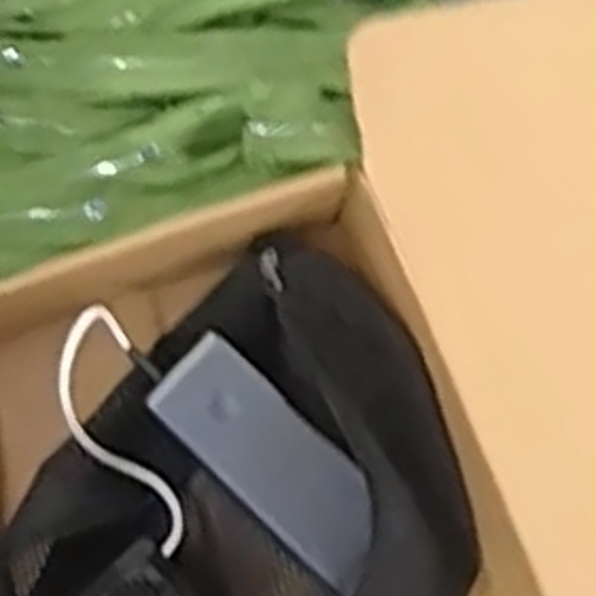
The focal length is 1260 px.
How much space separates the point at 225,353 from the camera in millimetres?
583

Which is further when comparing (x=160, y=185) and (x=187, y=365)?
(x=160, y=185)

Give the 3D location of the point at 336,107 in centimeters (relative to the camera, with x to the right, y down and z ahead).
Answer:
(1.9, -9.6, 63.6)

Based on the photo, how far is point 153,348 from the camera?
63.1cm

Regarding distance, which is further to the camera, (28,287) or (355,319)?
(355,319)

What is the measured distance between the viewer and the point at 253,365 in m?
0.578

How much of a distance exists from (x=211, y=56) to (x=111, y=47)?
0.053 m

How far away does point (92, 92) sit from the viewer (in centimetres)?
65.8

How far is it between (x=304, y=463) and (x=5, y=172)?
0.751 feet

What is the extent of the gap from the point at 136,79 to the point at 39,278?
0.482ft

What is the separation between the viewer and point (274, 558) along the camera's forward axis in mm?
635

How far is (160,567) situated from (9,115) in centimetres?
24.9

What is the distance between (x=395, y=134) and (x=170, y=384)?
0.538 ft

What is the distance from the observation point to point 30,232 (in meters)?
0.644

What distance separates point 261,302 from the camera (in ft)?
1.999

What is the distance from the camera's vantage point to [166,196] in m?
0.644

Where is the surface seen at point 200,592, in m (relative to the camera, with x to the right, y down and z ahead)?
(-0.045, 0.135, 0.579)

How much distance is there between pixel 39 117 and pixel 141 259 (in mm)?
118

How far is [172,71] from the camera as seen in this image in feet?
2.162

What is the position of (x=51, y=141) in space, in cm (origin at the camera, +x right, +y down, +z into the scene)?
(-12.9, -8.2, 65.3)
